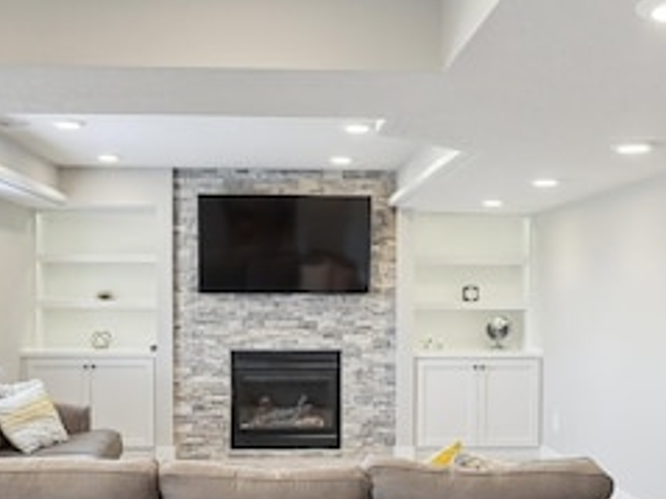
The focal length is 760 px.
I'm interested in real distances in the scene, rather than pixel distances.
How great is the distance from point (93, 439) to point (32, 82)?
2.73m

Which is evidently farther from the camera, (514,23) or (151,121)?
(151,121)

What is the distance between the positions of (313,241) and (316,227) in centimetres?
12

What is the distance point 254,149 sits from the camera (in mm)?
5473

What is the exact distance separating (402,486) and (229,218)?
4244mm

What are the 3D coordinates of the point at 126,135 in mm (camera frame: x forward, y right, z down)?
(5026, -1355, -721)

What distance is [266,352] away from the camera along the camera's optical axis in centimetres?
641

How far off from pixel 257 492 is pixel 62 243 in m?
4.90

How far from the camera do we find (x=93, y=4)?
7.96 feet

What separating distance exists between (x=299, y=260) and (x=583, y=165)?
271cm

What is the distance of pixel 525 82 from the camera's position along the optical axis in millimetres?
2630

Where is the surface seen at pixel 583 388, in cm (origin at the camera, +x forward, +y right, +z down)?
(569, 185, 106)

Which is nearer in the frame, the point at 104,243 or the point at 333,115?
the point at 333,115

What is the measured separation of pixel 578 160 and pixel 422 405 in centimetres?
296

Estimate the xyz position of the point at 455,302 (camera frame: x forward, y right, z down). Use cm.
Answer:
(698, 110, 51)

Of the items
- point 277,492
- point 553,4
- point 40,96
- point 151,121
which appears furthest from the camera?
point 151,121

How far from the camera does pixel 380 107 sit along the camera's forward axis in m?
2.95

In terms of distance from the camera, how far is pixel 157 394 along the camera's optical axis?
20.5 ft

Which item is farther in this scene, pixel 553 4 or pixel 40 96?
pixel 40 96

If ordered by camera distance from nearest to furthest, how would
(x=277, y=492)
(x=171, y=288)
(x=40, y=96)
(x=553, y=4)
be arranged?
(x=553, y=4), (x=277, y=492), (x=40, y=96), (x=171, y=288)

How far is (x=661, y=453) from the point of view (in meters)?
4.51

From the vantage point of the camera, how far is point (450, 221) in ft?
23.3

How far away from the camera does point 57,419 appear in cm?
474
